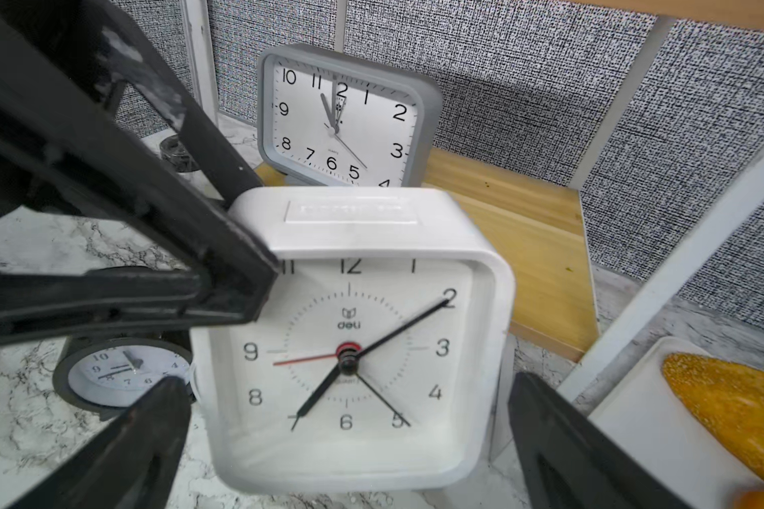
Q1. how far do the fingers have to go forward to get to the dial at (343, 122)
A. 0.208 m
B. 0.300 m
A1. A

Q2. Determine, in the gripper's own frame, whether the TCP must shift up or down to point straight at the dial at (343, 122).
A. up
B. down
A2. A

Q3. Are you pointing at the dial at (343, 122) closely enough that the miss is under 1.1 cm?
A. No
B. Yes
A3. A

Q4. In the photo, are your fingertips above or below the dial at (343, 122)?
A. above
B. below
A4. B

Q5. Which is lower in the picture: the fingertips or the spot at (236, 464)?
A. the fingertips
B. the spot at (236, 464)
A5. B

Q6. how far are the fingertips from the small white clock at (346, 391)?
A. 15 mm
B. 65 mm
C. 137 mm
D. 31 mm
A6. A

